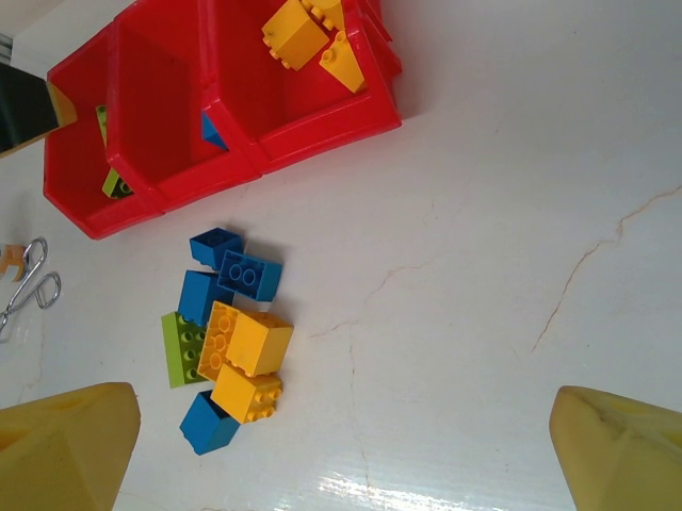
If you covered the left half of this photo with your hand, would most of the blue brick near (203, 292) still be visible? No.
Quick one, camera's view: which side of the blue brick near (203, 292) is closer to the gripper, right or left? Right.
